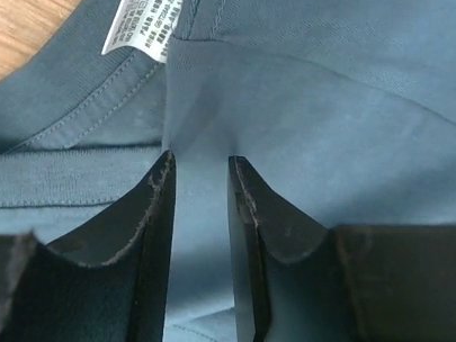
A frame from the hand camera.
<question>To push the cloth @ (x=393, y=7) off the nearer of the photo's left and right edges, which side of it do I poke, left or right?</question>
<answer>left</answer>
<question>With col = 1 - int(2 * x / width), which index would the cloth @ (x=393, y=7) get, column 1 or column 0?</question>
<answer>column 0</answer>
